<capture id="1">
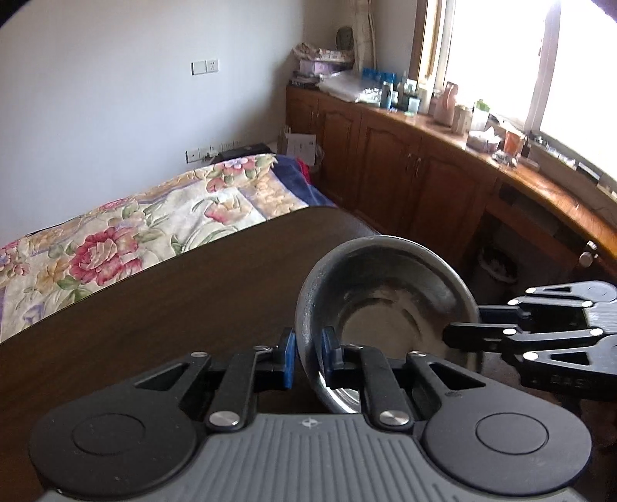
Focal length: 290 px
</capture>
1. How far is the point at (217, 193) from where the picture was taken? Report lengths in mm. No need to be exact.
977
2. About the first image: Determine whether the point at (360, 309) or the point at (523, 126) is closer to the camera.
point at (360, 309)
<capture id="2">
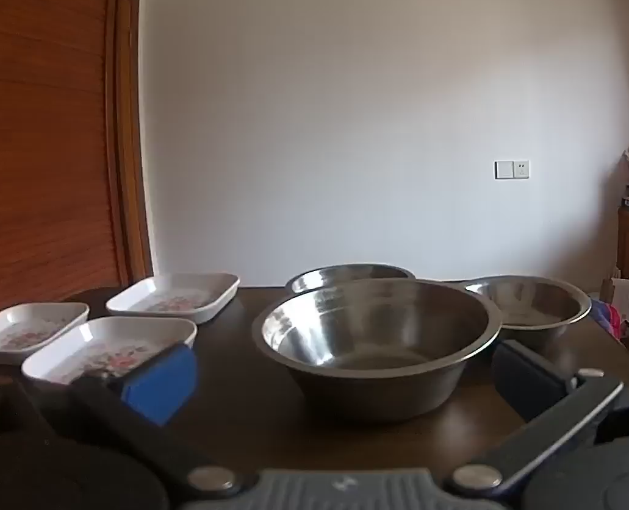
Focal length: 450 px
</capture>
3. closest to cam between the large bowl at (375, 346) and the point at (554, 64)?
large bowl at (375, 346)
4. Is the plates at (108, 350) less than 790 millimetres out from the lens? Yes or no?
Yes.
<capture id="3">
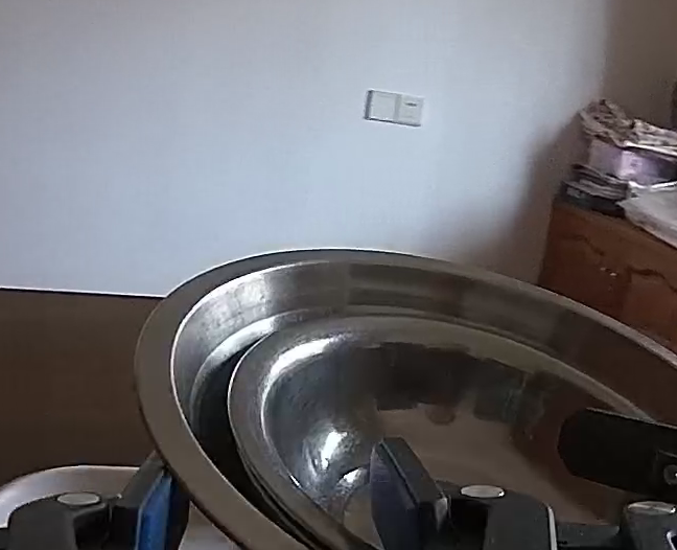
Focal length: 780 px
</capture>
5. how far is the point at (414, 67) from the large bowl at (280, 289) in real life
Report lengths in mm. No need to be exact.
2046
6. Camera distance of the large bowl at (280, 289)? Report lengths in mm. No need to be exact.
202
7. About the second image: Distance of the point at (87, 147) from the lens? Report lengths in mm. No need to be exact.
1198
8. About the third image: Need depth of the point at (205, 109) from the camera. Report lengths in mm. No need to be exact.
2050
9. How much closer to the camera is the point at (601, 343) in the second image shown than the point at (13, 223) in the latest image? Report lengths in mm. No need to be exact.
1689
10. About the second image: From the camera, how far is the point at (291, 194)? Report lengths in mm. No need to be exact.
2220
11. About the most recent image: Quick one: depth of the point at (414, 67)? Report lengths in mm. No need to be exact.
2146
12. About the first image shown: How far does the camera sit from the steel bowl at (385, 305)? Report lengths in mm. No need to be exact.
205
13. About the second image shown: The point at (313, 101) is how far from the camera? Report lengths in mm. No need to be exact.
2096
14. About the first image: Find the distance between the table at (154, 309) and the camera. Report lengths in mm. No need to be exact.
200
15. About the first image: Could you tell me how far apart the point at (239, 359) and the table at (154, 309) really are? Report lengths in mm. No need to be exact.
141
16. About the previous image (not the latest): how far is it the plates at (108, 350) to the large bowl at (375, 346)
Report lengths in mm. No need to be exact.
252
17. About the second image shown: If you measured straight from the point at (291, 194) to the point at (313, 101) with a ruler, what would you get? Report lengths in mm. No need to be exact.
473
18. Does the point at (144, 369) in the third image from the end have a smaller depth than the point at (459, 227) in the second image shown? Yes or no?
Yes.
